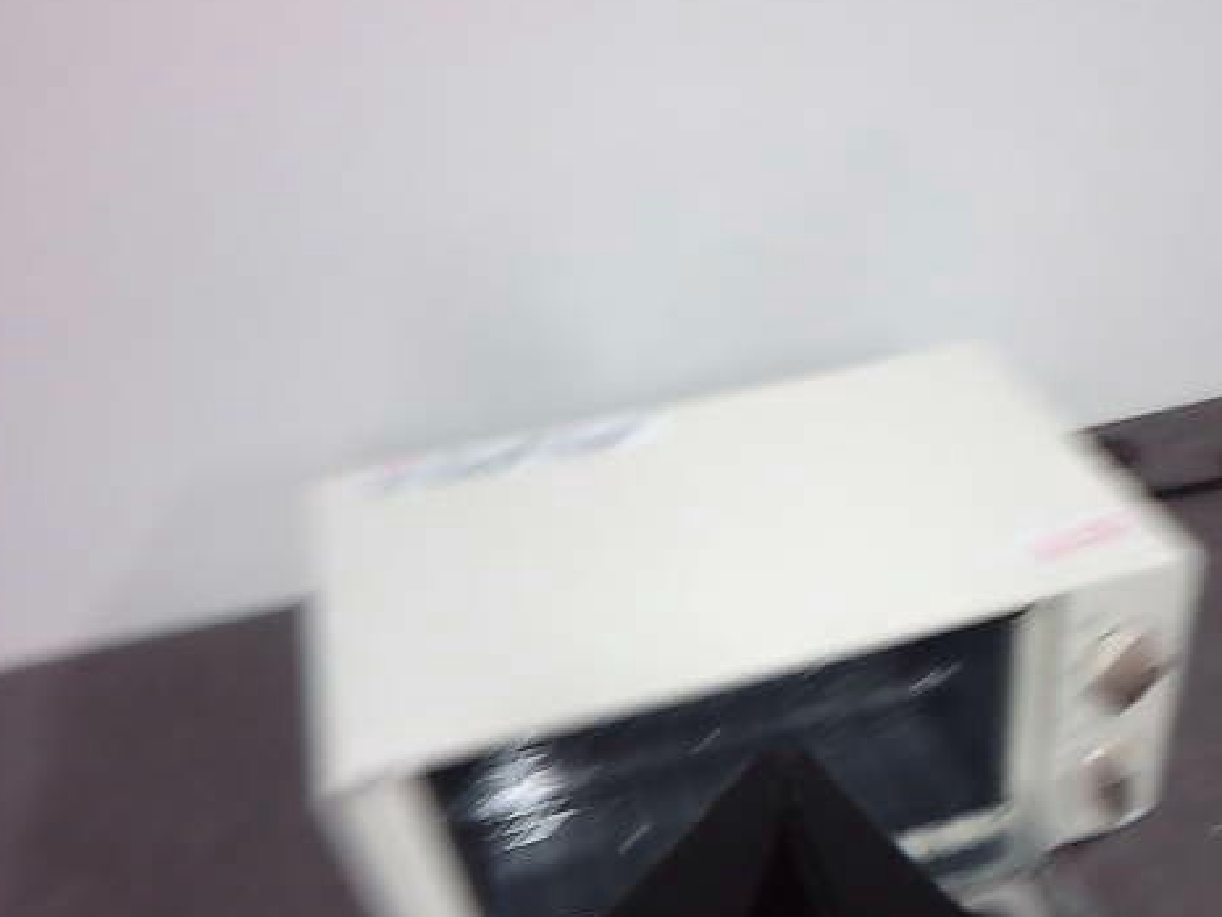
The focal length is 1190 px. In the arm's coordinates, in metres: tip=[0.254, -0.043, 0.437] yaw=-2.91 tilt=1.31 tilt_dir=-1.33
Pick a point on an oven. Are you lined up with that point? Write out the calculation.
Oven: at (710, 574)
Going straight down, the gripper lands: below the image
Error right in the image ≈ -0.042 m
Error up in the image ≈ 0.328 m
Image right, in the arm's axes = (cos(yaw), sin(yaw)) = (cos(-2.91), sin(-2.91)) = (-0.973, -0.230)
Image up, in the arm's axes = (-sin(yaw), cos(yaw)) = (0.230, -0.973)
Move = error right · image right + error up · image up = -0.042 · (-0.973, -0.230) + 0.328 · (0.230, -0.973) = (0.116, -0.309) m
New position = tip + move = (0.254, -0.043) + (0.116, -0.309) = (0.370, -0.352) m
Distance to move = √(0.116² + (-0.309)²) = 0.330 m
Lined up (within 0.02 m)? 0.330 ≥ 0.02, so no
